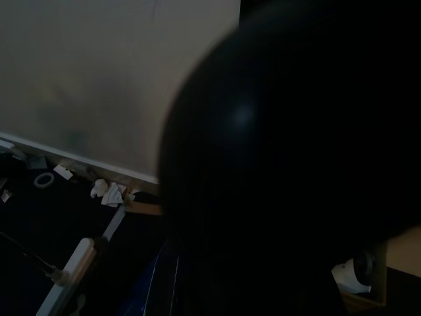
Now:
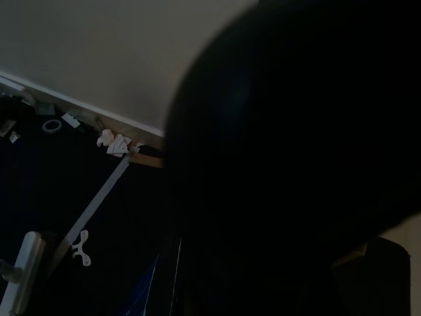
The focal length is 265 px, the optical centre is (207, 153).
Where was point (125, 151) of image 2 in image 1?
[120, 200]
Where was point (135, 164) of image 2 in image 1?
[132, 214]
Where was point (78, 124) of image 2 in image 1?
[71, 175]
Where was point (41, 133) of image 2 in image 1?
[34, 188]
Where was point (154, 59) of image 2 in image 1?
[136, 120]
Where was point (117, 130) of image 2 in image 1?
[111, 178]
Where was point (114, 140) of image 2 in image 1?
[108, 190]
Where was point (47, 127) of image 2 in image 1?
[38, 182]
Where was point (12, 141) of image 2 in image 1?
[4, 201]
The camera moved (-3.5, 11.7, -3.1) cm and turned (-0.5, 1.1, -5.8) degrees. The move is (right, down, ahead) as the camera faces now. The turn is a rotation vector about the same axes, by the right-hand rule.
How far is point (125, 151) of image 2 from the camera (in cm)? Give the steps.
Match in image 1: (120, 200)
Lens distortion: small
Corrected for the turn = (120, 200) rotated by (0.5, -1.1, 5.8) degrees = (110, 189)
Disparity in y = 189 - 151 = 38 px
Pixels from centre = 189 - 153 = 36 px
Depth = (focal length * move down - pixels from centre * move ahead) / disparity = (265 * 11.7 - 36 * (-3.1)) / 38 = (3100.5 - (-111.6)) / 38 = 3212.1 / 38 = 84.5 cm
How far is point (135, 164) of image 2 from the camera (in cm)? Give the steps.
Match in image 1: (132, 214)
Lens distortion: small
Corrected for the turn = (132, 214) rotated by (0.5, -1.1, 5.8) degrees = (121, 204)
Disparity in y = 204 - 164 = 40 px
Pixels from centre = 204 - 153 = 51 px
Depth = (focal length * move down - pixels from centre * move ahead) / disparity = (265 * 11.7 - 51 * (-3.1)) / 40 = (3100.5 - (-158.1)) / 40 = 3258.6 / 40 = 81.5 cm
